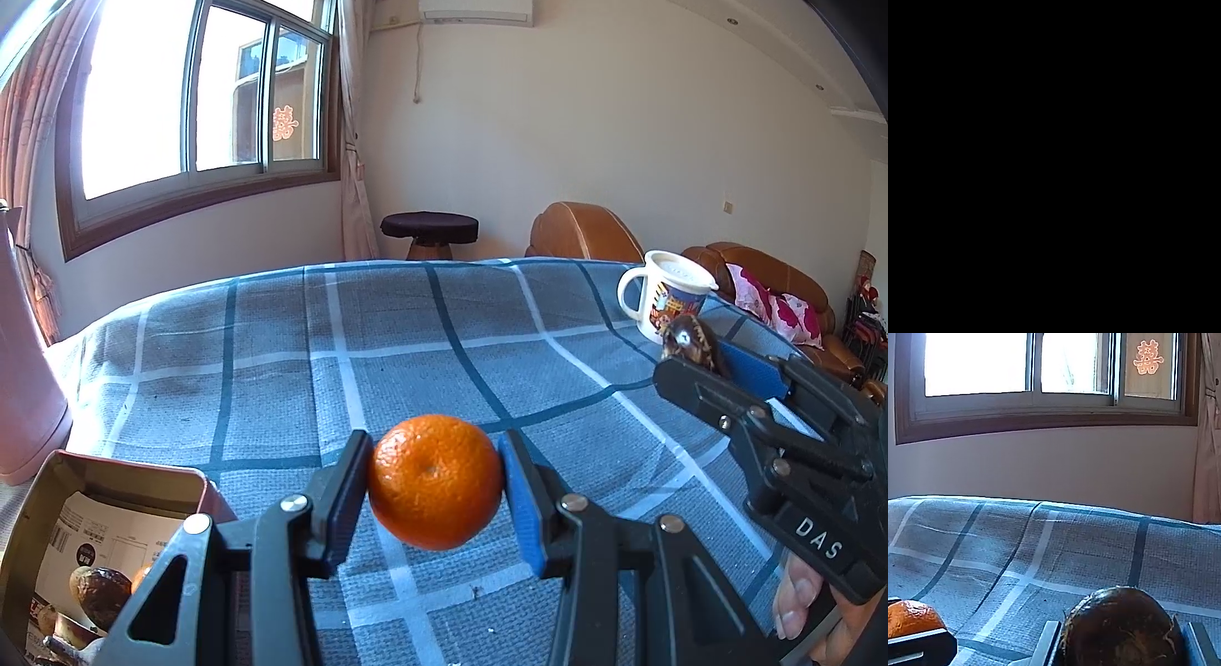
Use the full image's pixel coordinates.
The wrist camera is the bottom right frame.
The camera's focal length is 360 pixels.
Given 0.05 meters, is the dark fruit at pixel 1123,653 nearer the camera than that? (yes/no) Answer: No.
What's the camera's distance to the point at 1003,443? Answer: In this image, the depth of the point at 1003,443 is roughly 1.42 meters.
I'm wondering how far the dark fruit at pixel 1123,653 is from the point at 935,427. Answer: Measured point to point, the point at 935,427 and the dark fruit at pixel 1123,653 are 1.26 meters apart.
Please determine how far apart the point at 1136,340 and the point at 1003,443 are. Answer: The direct distance between the point at 1136,340 and the point at 1003,443 works out to 1.09 meters.
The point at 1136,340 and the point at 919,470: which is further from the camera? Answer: Between the point at 919,470 and the point at 1136,340, the one that lies farther from the camera is the point at 1136,340.
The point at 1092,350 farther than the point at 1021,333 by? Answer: The additional distance from the camera to the point at 1092,350, beyond the point at 1021,333, is 0.28 meters.
